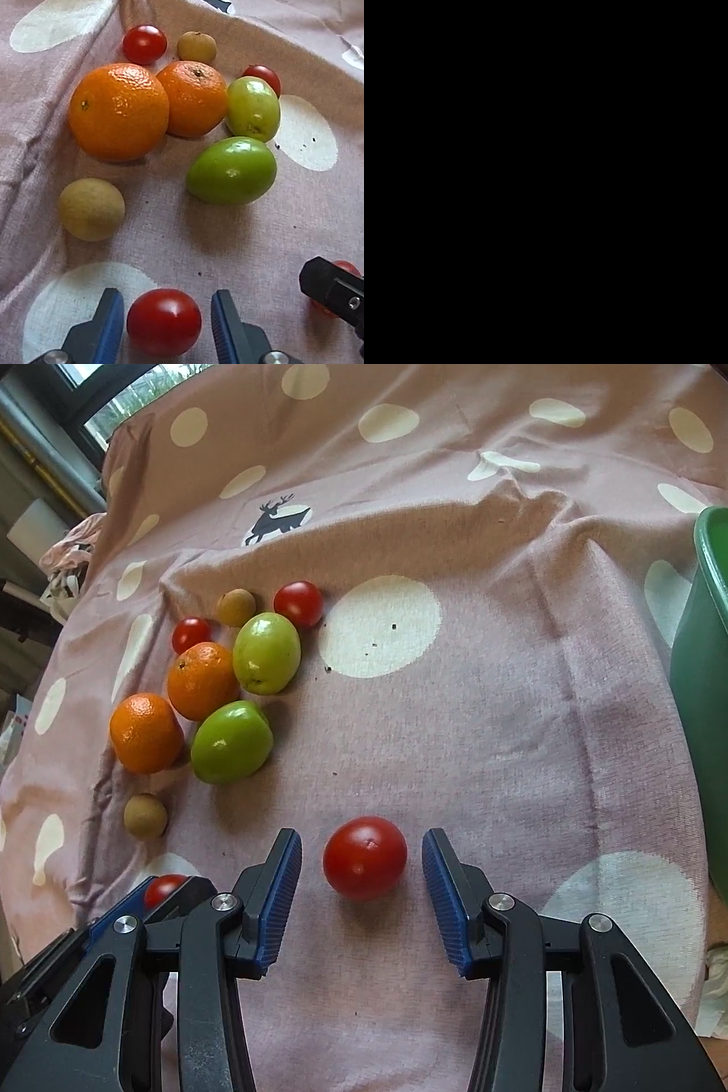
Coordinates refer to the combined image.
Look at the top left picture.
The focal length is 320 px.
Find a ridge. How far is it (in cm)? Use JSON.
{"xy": [47, 123], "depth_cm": 12.0}
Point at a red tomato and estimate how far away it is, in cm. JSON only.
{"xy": [163, 329], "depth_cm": 10.2}
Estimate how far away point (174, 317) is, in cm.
10.3
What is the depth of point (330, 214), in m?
0.18
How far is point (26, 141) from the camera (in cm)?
10.7
